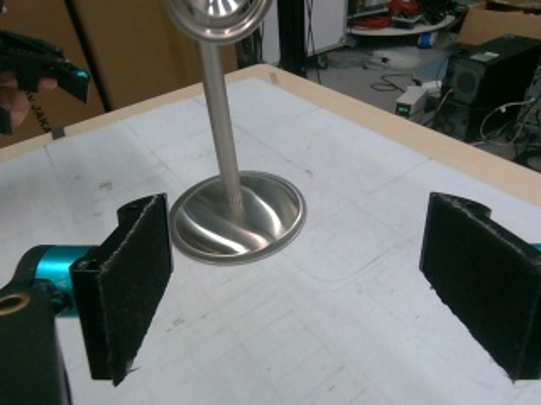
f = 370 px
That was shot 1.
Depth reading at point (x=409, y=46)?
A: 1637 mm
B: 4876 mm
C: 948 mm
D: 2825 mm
D
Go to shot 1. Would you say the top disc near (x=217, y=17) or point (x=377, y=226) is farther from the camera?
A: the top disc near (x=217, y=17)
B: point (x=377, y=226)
B
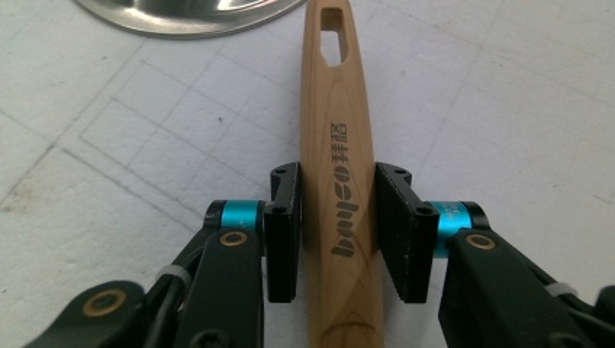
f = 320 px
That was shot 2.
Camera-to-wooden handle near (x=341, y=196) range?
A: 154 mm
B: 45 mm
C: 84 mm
C
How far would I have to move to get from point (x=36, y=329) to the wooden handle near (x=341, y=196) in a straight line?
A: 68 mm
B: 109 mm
B
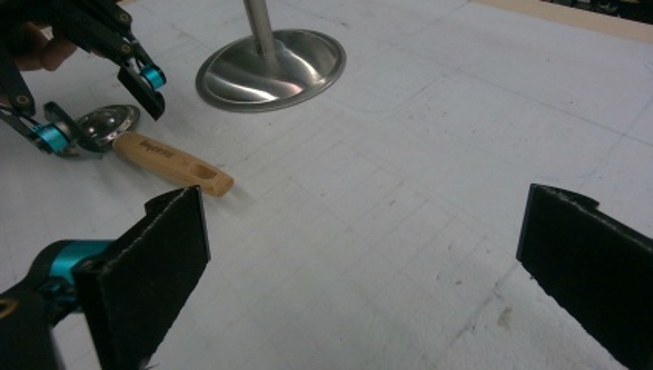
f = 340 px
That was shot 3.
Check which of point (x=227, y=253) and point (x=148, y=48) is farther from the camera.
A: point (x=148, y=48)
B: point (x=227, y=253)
A
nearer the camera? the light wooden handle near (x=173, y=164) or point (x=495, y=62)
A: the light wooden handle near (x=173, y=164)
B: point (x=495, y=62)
A
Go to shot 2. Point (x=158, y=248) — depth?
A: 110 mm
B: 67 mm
A
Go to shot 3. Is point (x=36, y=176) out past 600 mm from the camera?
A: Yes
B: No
B
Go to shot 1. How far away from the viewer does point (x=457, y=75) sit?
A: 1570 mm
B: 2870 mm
A
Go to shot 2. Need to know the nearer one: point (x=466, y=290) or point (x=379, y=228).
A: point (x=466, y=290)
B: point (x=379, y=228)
A
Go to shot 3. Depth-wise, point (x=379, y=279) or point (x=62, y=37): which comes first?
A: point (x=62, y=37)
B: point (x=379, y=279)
B
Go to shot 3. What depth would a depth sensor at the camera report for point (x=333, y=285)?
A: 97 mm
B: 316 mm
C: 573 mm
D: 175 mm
D
